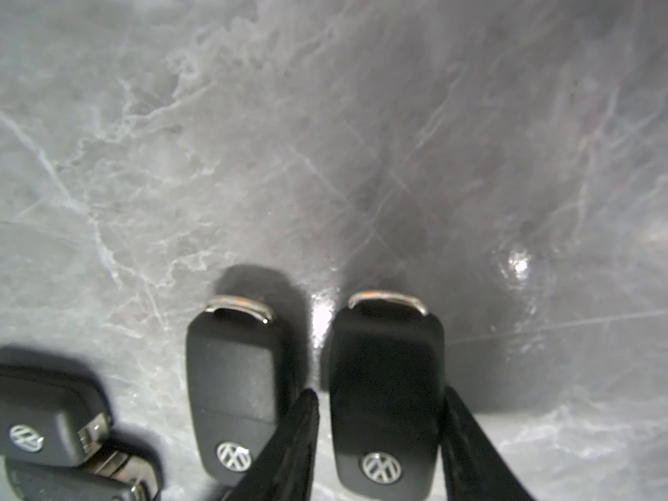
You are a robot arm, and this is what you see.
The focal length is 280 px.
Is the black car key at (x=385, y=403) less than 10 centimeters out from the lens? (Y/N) Y.
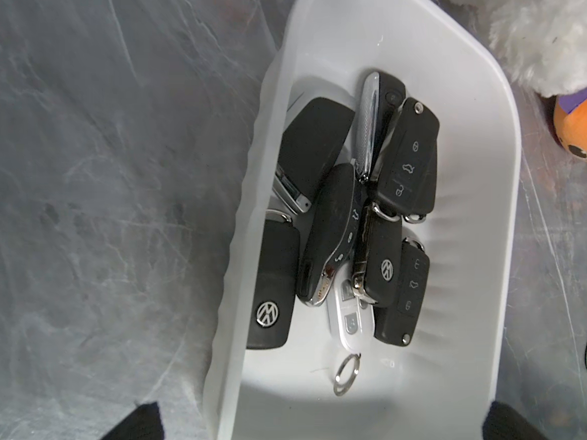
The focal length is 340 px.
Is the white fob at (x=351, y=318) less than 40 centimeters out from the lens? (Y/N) Y.
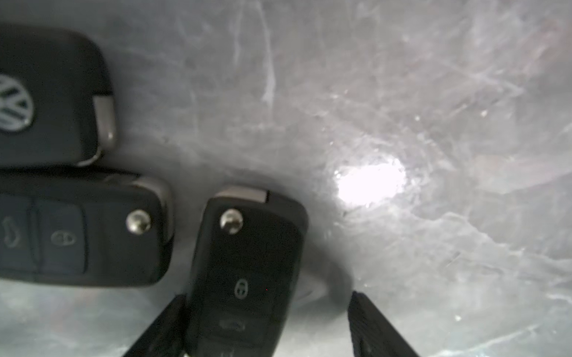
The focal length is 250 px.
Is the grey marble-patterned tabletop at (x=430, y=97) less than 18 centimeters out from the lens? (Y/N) Y.
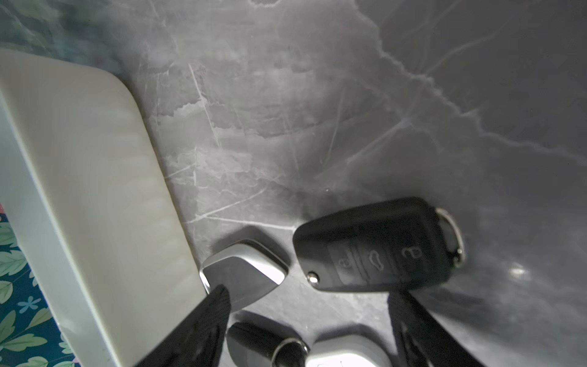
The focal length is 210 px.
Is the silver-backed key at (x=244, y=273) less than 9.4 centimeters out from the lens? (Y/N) N.
